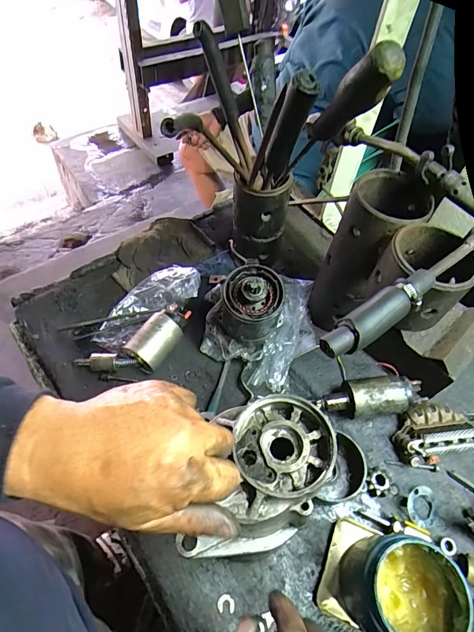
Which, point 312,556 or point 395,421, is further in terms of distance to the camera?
point 395,421

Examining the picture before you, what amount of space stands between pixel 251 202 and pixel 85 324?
304 mm

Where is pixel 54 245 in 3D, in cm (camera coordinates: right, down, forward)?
(-98.2, -38.0, 205.8)

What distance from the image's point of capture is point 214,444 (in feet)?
0.85

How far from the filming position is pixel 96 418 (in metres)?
0.24

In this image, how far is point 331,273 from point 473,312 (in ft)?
0.65

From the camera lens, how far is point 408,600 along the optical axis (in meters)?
0.38

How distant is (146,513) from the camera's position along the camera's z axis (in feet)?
0.74

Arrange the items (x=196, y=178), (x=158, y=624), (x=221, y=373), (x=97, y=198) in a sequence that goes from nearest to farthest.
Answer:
1. (x=221, y=373)
2. (x=158, y=624)
3. (x=196, y=178)
4. (x=97, y=198)

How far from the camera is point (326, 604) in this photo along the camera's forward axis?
0.41 metres

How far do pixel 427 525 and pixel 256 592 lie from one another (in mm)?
213

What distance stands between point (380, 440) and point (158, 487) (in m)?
0.37

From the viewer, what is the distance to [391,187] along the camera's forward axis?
45.8cm

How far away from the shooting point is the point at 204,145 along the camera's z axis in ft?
4.20

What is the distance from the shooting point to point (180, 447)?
0.23m

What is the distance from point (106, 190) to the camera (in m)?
2.31

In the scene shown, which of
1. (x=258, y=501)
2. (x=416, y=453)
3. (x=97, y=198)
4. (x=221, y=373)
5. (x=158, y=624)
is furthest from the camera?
(x=97, y=198)

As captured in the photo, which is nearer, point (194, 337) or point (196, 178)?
point (194, 337)

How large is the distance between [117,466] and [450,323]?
47.4 cm

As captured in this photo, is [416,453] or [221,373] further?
[221,373]

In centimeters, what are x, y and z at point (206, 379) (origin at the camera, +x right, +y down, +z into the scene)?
(-4.4, 9.1, 55.0)

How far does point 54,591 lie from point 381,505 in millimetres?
363

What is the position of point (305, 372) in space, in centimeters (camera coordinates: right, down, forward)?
(9.8, 8.0, 54.9)
